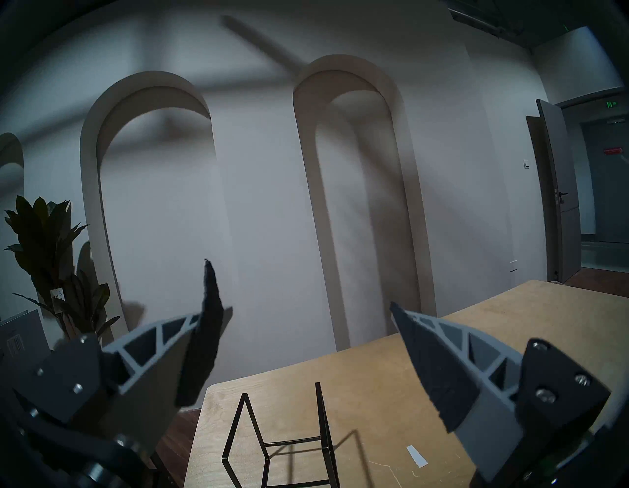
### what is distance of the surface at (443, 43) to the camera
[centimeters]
Roughly 166.2 cm from the viewpoint.

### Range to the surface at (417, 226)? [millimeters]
Somewhere near 1714 mm.

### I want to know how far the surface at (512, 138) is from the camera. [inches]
The depth is 83.8 in.

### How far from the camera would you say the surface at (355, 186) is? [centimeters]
Around 170.8 cm.

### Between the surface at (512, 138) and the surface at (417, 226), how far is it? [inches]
Roughly 66.6 in in a straight line.

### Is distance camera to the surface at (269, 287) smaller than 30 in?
no

